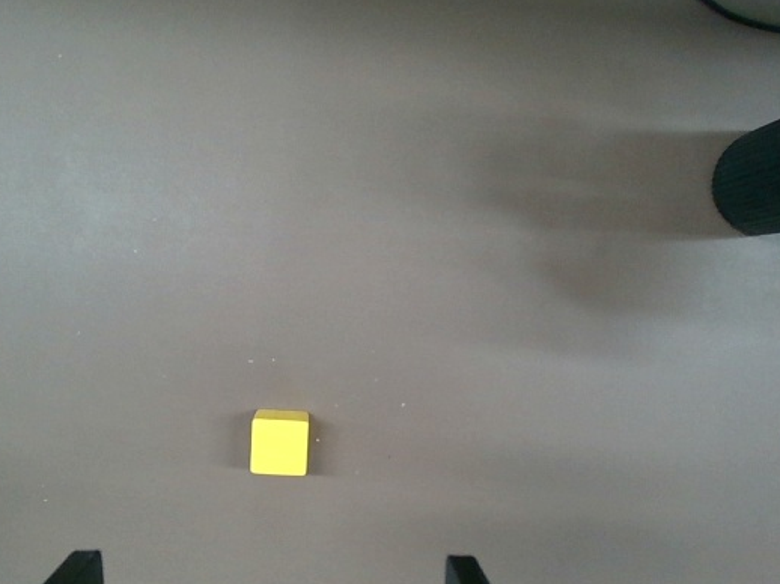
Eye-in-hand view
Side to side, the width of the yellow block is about 1.9in.
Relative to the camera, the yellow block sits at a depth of 20.3in.
